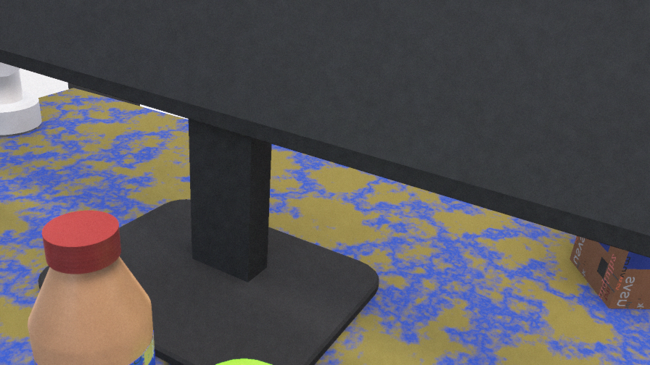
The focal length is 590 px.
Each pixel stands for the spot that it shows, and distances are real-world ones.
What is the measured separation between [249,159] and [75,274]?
0.18m

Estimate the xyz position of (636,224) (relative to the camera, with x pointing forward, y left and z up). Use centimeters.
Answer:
(28.3, -14.9, -2.0)

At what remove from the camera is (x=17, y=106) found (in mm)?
677

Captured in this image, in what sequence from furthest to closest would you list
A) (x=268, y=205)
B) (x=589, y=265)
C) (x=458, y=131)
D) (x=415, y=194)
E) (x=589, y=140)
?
1. (x=415, y=194)
2. (x=589, y=265)
3. (x=268, y=205)
4. (x=458, y=131)
5. (x=589, y=140)

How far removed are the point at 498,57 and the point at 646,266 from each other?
0.864 ft

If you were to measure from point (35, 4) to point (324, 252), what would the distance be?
0.29 metres

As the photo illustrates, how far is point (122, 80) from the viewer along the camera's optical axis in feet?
1.40

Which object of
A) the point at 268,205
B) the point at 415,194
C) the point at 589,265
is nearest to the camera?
the point at 268,205

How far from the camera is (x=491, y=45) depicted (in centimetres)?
28.8

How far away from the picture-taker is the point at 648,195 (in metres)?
0.28

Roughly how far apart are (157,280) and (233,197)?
0.09 m

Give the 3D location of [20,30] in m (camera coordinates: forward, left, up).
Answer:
(0.464, 0.238, 0.120)

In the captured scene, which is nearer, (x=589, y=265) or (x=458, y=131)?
(x=458, y=131)

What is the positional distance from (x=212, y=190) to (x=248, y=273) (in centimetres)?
6.9

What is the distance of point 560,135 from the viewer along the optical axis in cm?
28.7

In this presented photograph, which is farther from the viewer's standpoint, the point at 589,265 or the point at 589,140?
the point at 589,265

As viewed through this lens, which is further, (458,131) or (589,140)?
(458,131)

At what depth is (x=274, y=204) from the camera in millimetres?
585

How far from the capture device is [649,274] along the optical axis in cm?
45.7

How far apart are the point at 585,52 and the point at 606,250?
0.26 meters

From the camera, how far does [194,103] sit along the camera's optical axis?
39.9cm

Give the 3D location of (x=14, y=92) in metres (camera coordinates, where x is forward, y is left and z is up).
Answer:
(0.683, 0.357, 0.104)

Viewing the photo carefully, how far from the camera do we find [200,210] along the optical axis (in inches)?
17.64
